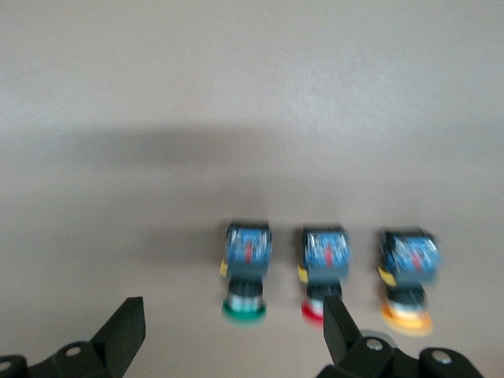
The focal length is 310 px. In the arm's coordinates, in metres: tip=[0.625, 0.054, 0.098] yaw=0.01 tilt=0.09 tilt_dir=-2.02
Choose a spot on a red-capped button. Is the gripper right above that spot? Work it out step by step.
Red-capped button: pixel (323, 272)
Going straight down, the gripper lands at: (242, 251)
Offset right in the picture ≈ 0.063 m
Offset up in the picture ≈ -0.019 m
Picture right, in the arm's axes = (cos(yaw), sin(yaw)) = (cos(0.01), sin(0.01)) = (1.000, 0.010)
Picture up, in the arm's axes = (-sin(yaw), cos(yaw)) = (-0.010, 1.000)
Move = offset right × picture right + offset up × picture up = 0.063 × (1.000, 0.010) + (-0.019) × (-0.010, 1.000) = (0.063, -0.018) m
New position = tip + move = (0.625, 0.054) + (0.063, -0.018) = (0.688, 0.036) m
Distance to move = √(0.063² + (-0.018)²) = 0.066 m
Lined up (within 0.02 m)? 0.066 ≥ 0.02, so no
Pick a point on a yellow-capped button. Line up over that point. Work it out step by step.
Yellow-capped button: pixel (408, 276)
Going straight down, the gripper lands at: (242, 251)
Offset right in the picture ≈ 0.130 m
Offset up in the picture ≈ -0.022 m
Picture right, in the arm's axes = (cos(yaw), sin(yaw)) = (cos(0.01), sin(0.01)) = (1.000, 0.010)
Picture up, in the arm's axes = (-sin(yaw), cos(yaw)) = (-0.010, 1.000)
Move = offset right × picture right + offset up × picture up = 0.130 × (1.000, 0.010) + (-0.022) × (-0.010, 1.000) = (0.130, -0.021) m
New position = tip + move = (0.625, 0.054) + (0.130, -0.021) = (0.755, 0.033) m
Distance to move = √(0.130² + (-0.021)²) = 0.132 m
Already lined up (within 0.02 m)? 0.132 ≥ 0.02, so no
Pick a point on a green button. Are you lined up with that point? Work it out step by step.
Green button: pixel (244, 272)
Going straight down, the gripper lands at: (242, 251)
Offset right in the picture ≈ 0.002 m
Offset up in the picture ≈ -0.018 m
Picture right, in the arm's axes = (cos(yaw), sin(yaw)) = (cos(0.01), sin(0.01)) = (1.000, 0.010)
Picture up, in the arm's axes = (-sin(yaw), cos(yaw)) = (-0.010, 1.000)
Move = offset right × picture right + offset up × picture up = 0.002 × (1.000, 0.010) + (-0.018) × (-0.010, 1.000) = (0.002, -0.018) m
New position = tip + move = (0.625, 0.054) + (0.002, -0.018) = (0.627, 0.036) m
Distance to move = √(0.002² + (-0.018)²) = 0.018 m
Lined up (within 0.02 m)? 0.018 < 0.02, so yes
